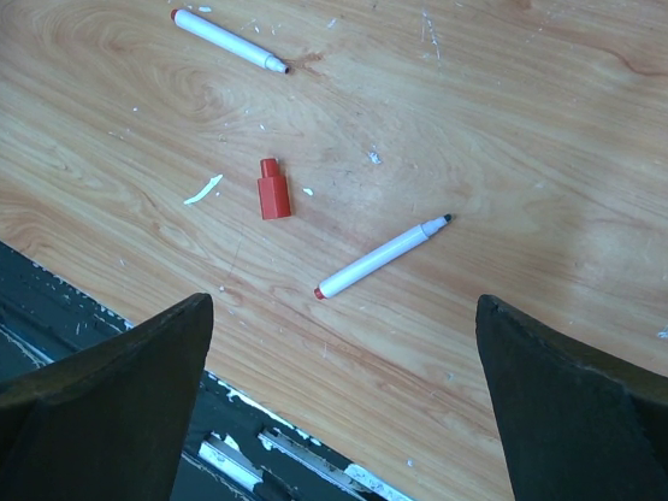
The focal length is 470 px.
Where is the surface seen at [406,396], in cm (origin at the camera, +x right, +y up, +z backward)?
(4.0, -8.1, -26.0)

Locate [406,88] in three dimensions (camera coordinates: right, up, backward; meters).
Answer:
(0.037, 0.083, -0.237)

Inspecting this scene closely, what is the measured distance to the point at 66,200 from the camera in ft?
1.107

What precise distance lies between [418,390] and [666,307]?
0.416 ft

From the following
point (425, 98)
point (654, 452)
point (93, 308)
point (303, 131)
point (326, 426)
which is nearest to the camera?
point (654, 452)

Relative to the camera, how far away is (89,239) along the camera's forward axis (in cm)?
33.4

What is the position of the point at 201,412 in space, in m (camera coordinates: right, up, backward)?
(-0.089, -0.109, -0.318)

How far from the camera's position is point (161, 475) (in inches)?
4.41

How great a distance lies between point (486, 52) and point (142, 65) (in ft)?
0.690

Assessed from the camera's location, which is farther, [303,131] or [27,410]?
[303,131]

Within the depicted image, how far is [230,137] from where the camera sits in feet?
0.918

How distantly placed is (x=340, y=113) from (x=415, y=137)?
0.044 m

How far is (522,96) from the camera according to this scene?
0.712 ft

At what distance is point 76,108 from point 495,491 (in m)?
0.355

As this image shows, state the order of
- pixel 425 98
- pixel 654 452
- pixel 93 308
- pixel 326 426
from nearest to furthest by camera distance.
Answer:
pixel 654 452 < pixel 425 98 < pixel 326 426 < pixel 93 308

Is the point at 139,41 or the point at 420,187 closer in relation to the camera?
the point at 420,187

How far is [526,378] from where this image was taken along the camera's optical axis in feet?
0.353

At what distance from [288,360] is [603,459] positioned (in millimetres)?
225

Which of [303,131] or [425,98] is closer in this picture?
[425,98]

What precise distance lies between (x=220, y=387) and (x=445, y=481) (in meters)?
0.150

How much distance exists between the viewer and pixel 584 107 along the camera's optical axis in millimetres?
208

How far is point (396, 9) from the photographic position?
0.765 feet

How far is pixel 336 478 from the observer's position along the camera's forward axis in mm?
286
